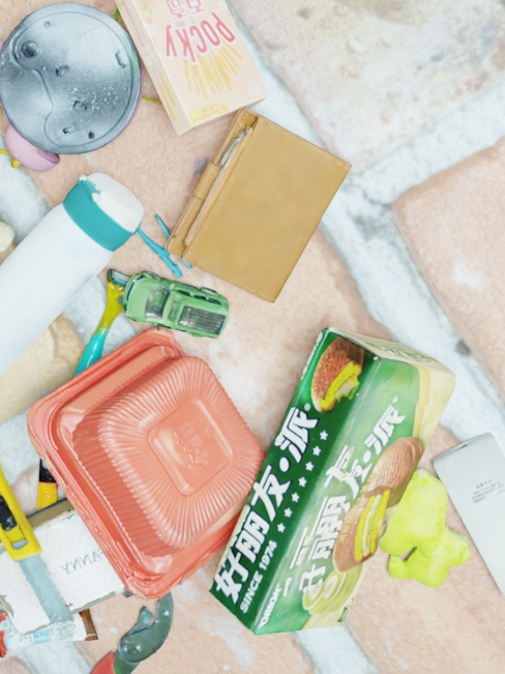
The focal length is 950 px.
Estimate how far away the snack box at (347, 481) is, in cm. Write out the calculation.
Edges: (395, 343), (266, 634)
Real size: about 25.3 cm
Size in the image = sqrt((395 - 266)^2 + (634 - 343)^2) = 318 px
Distance = focal length * real size / size in the image = 950 * 25.3 / 318 = 75.6 cm
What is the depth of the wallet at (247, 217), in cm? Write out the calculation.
Edges: (297, 136), (216, 278)
Real size: about 13.1 cm
Size in the image = sqrt((297 - 216)^2 + (278 - 136)^2) = 163 px
Distance = focal length * real size / size in the image = 950 * 13.1 / 163 = 76.3 cm
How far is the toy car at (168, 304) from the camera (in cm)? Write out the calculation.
Edges: (109, 277), (229, 307)
Real size: about 10.3 cm
Size in the image = sqrt((229 - 109)^2 + (307 - 277)^2) = 124 px
Distance = focal length * real size / size in the image = 950 * 10.3 / 124 = 78.9 cm
